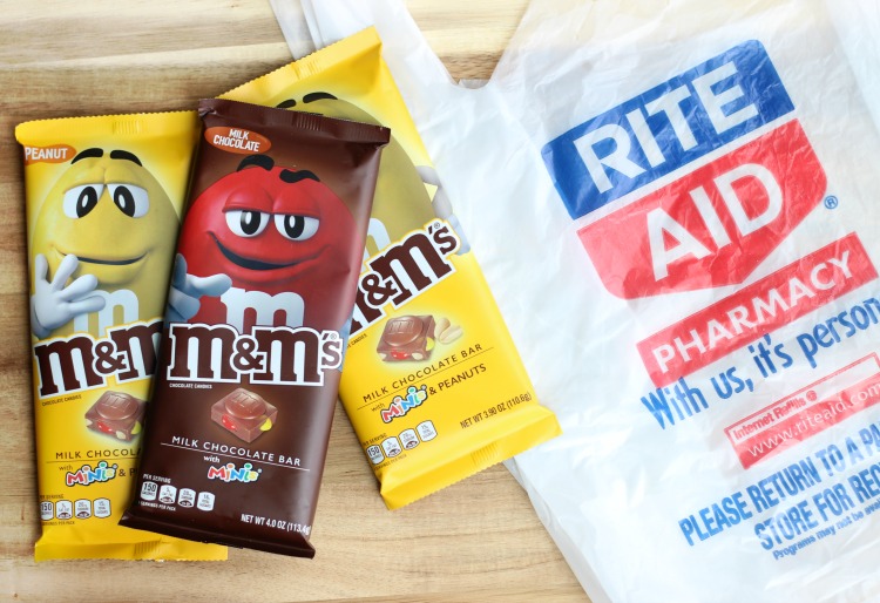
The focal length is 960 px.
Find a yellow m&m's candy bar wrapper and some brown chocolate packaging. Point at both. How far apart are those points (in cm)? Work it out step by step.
Yellow m&m's candy bar wrapper: at (100, 316), depth ≈ 42.7 cm
Brown chocolate packaging: at (255, 329), depth ≈ 41.8 cm
Offset across the image ≈ 7.1 cm
Depth offset = 42.7 − 41.8 = 0.9 cm
Total distance = √(offset across the image² + depth offset²) = √(7.1² + 0.9²) = 7.2 cm
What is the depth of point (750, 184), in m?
0.432
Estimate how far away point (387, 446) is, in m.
0.433
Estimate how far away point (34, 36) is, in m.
0.438
